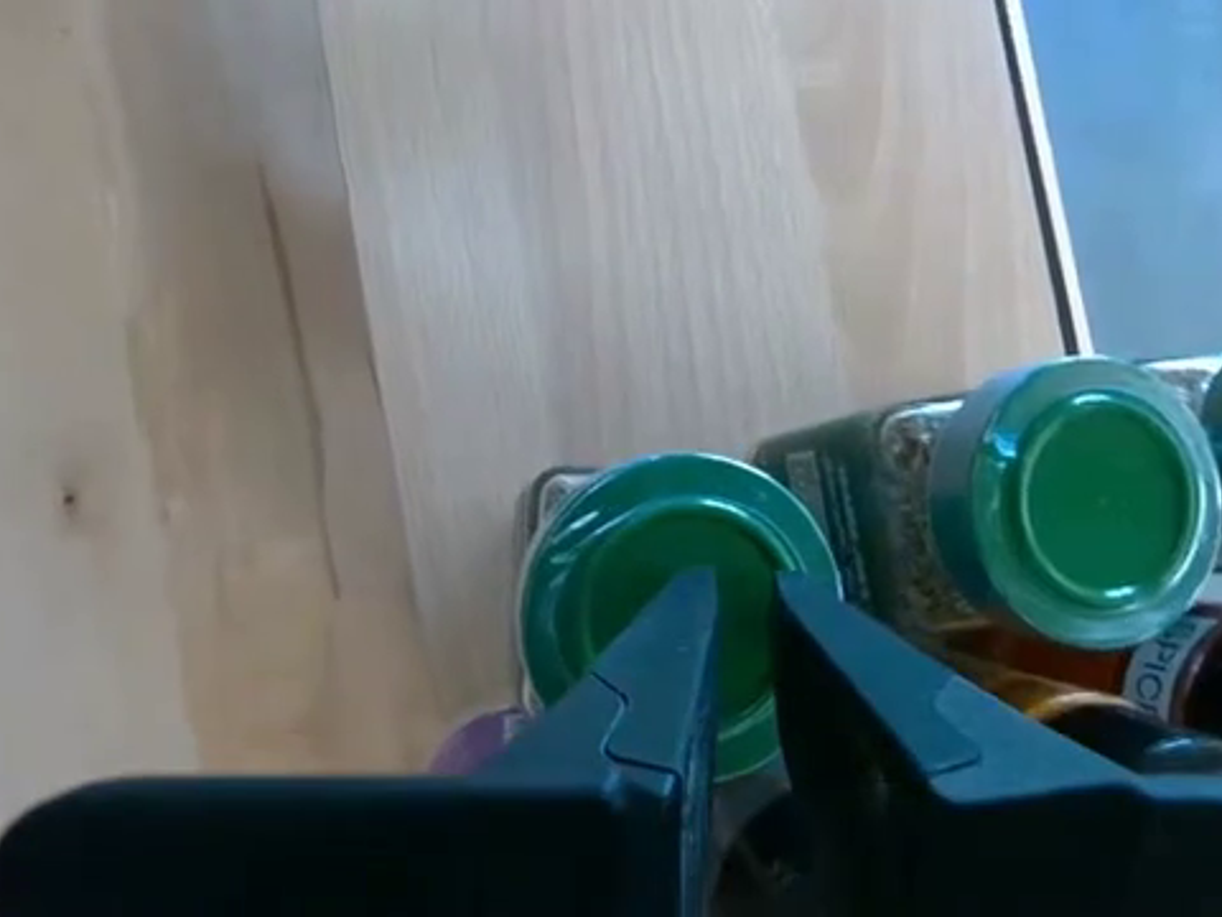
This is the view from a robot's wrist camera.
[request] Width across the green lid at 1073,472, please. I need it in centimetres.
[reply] 4.4
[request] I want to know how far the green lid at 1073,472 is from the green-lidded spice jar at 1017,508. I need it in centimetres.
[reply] 1.1
